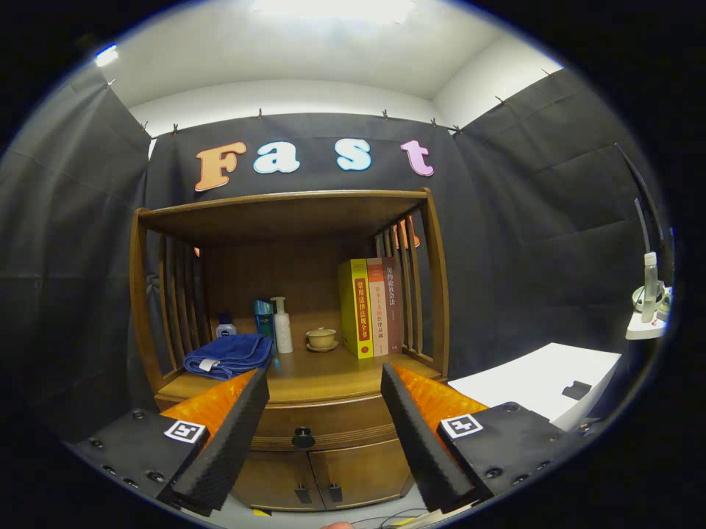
* **the pale cup near 321,338 z distance from camera:** 67 cm.
* **lens-to-point at 223,143 distance:** 118 cm.
* **closest to lens, the white pump bottle near 283,327 or the dark round knob near 303,438:** The dark round knob.
* **more distant: the cabinet near 288,397 or the countertop near 318,371:** The countertop.
* **depth to the point at 257,261:** 74 cm.
